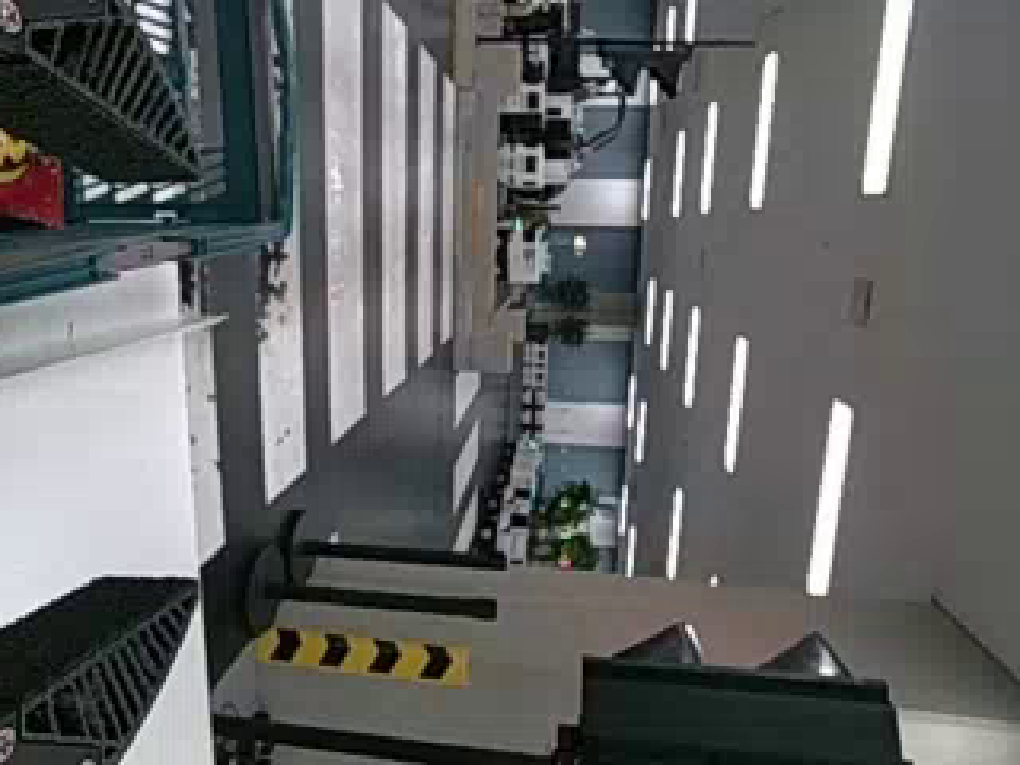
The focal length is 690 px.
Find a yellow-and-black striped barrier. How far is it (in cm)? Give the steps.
Position in the image: (368, 658)
Opposite edges: (259, 643), (468, 668)
Size in pixels = sqrt((468 - 259)^2 + (668 - 643)^2) = 210 px
Actual size: about 77.7 cm
Distance = focal length * actual size / size in pixels = 690 * 77.7 / 210 = 255.3 cm
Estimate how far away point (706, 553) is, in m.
7.076
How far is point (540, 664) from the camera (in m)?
2.431
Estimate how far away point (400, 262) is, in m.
4.391
